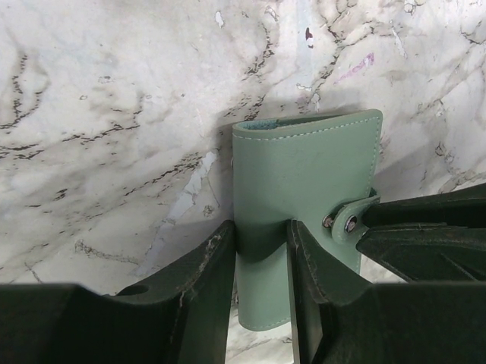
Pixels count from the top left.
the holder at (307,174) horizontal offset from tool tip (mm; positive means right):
20
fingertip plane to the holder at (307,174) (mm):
12
